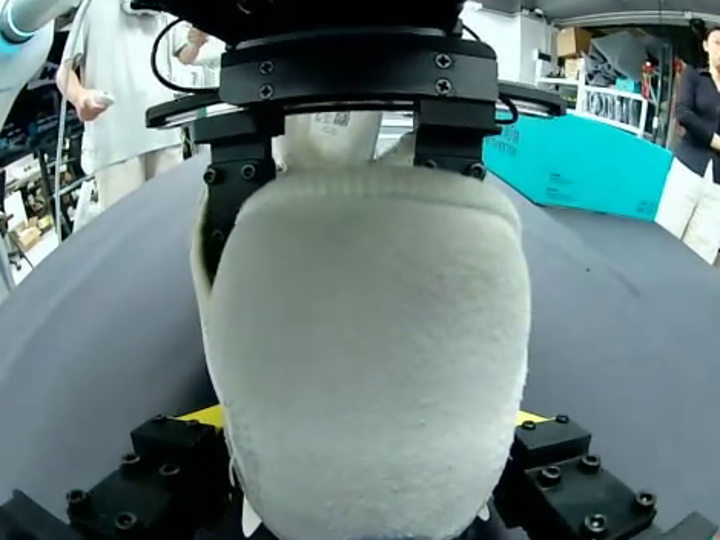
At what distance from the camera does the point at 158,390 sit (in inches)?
5.57

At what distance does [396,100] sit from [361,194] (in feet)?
0.115

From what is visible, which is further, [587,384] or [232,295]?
[587,384]

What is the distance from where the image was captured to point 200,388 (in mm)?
146

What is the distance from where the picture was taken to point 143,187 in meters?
0.494

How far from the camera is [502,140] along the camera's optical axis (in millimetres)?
475

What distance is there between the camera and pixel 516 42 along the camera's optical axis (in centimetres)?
336.7

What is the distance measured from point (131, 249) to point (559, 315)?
40.2cm

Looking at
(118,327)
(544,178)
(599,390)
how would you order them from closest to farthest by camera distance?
(599,390) → (118,327) → (544,178)

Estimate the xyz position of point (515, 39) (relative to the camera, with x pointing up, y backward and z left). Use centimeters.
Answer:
(333.9, -334.7, -219.1)

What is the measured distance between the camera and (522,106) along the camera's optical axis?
0.082m

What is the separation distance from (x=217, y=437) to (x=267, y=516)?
0.028 metres

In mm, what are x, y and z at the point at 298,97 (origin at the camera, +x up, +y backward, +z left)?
(46, -76, 16)

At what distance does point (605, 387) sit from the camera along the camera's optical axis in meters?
0.141

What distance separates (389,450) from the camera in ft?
0.169

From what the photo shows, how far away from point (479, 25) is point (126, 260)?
15.994 ft

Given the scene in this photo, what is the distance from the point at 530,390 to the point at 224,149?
0.584 feet

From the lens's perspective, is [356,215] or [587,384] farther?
[587,384]

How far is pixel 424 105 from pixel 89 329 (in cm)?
25.6

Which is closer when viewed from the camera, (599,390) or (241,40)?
(241,40)

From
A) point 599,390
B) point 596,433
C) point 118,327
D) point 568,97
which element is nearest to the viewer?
point 596,433

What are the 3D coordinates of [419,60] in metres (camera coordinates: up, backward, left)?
(0.055, -0.071, -0.015)

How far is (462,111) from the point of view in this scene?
3.00 inches
